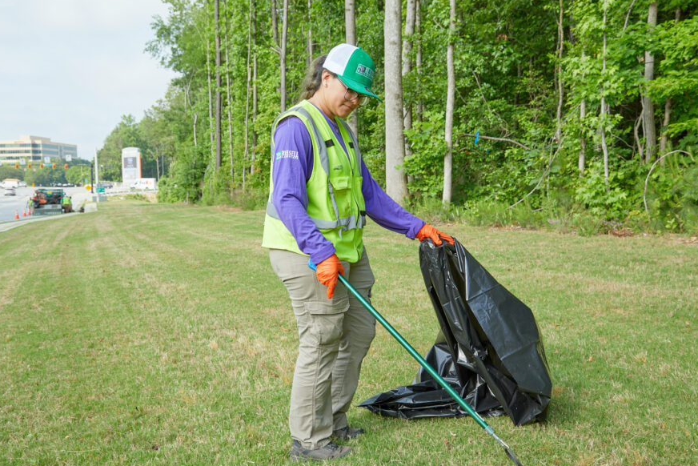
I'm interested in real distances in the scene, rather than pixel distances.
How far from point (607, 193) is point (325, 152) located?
879 cm

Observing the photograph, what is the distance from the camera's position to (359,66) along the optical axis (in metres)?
2.48

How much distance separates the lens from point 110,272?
888 centimetres

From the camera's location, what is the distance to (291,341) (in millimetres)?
4736

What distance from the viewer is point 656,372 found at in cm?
362

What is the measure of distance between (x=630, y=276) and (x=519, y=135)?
26.0 feet

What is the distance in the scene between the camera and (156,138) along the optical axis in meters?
78.4

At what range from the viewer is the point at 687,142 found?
9405mm

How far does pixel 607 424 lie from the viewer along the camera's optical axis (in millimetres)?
2940

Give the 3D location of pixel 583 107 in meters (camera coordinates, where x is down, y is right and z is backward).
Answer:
(-2.47, 4.61, -10.33)

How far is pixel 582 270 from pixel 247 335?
4415 millimetres

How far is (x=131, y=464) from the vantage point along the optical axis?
2.66 meters

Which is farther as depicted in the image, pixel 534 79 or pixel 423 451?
pixel 534 79

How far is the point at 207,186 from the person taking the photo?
31031mm

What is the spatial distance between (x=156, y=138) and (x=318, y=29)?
65.0 meters

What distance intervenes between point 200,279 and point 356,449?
563 centimetres

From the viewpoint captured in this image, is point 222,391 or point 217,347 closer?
point 222,391

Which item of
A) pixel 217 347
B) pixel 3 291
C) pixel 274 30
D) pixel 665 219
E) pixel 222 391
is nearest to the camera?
pixel 222 391

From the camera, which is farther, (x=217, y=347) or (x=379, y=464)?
(x=217, y=347)

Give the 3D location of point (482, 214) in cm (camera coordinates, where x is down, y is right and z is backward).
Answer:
(-42, 294, -1152)

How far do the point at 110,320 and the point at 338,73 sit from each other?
4.48 m

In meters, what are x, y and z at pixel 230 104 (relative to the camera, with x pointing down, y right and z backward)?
(-7.04, -6.53, -27.90)

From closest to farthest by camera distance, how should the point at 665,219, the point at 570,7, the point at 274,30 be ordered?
1. the point at 665,219
2. the point at 570,7
3. the point at 274,30
